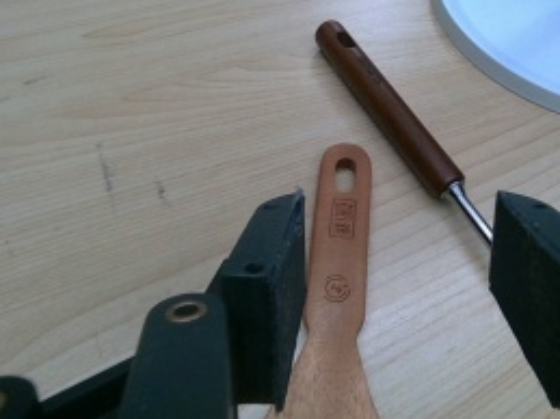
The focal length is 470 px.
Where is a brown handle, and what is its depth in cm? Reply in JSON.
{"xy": [431, 165], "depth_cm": 22.3}
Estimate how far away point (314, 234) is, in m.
0.204
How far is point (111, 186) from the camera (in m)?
0.215
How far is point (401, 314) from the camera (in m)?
0.198
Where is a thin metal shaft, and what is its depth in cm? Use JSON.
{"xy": [457, 188], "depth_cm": 21.9}
